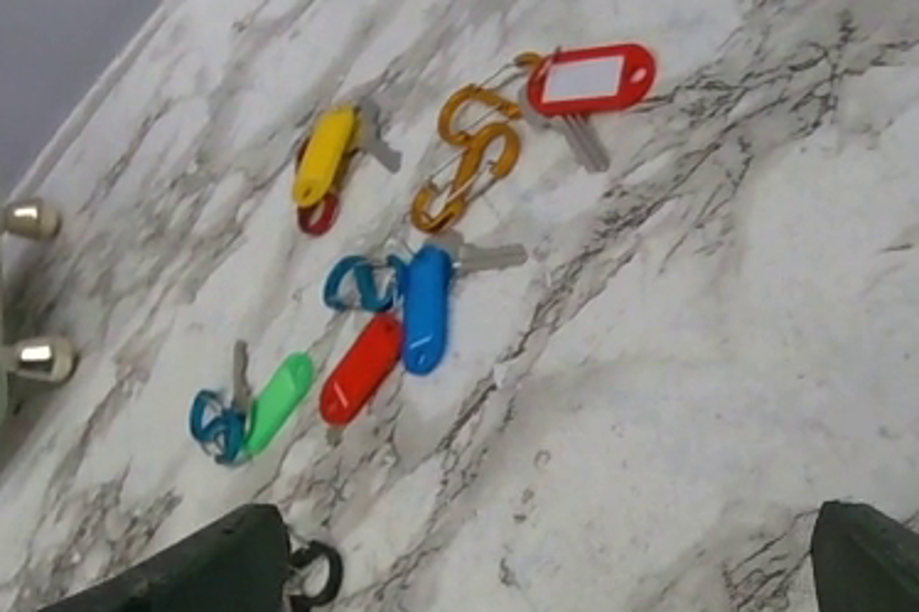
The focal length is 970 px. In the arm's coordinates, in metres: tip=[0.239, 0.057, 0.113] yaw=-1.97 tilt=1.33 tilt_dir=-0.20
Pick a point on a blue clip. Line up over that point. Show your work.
Blue clip: pixel (367, 271)
Spot straight below the gripper: (839, 608)
Error right in the picture ≈ -0.174 m
Error up in the picture ≈ 0.147 m
Picture right, in the arm's axes = (cos(yaw), sin(yaw)) = (cos(-1.97), sin(-1.97)) = (-0.389, -0.921)
Picture up, in the arm's axes = (-sin(yaw), cos(yaw)) = (0.921, -0.389)
Move = error right × picture right + error up × picture up = -0.174 × (-0.389, -0.921) + 0.147 × (0.921, -0.389) = (0.203, 0.103) m
Target = tip + move = (0.239, 0.057) + (0.203, 0.103) = (0.442, 0.160) m
Length of the move = √(0.203² + 0.103²) = 0.228 m
Lined up already (within 0.02 m)? 0.228 ≥ 0.02, so no
